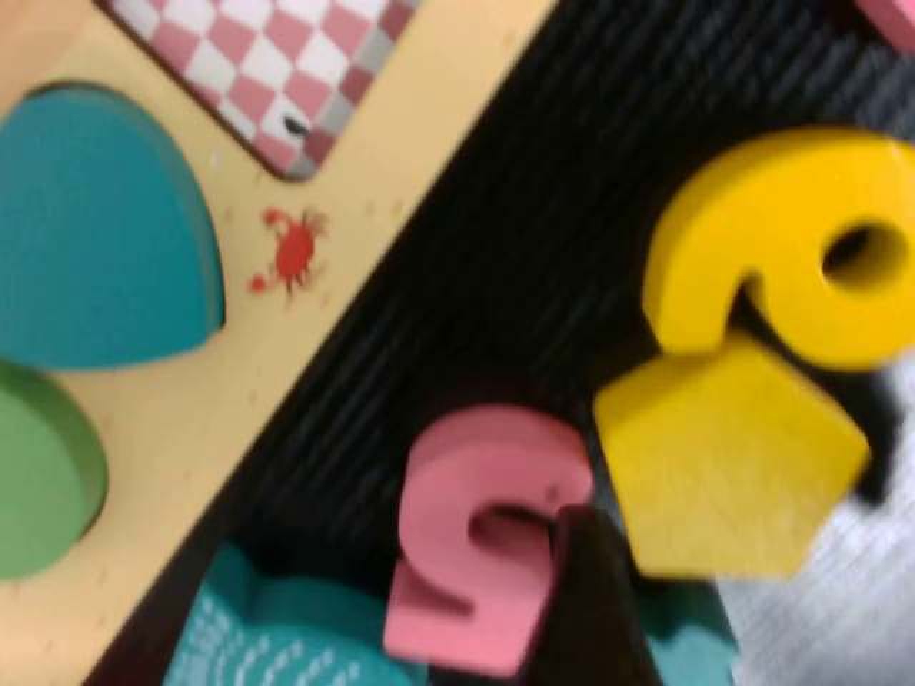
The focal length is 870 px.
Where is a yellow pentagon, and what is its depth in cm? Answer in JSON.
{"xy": [729, 465], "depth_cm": 11.6}
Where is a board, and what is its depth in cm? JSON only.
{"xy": [329, 327], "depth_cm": 11.6}
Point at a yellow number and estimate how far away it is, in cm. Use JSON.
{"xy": [779, 256], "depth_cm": 10.5}
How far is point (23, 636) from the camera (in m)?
0.14
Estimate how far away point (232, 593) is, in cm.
12.9
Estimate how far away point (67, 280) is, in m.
0.11
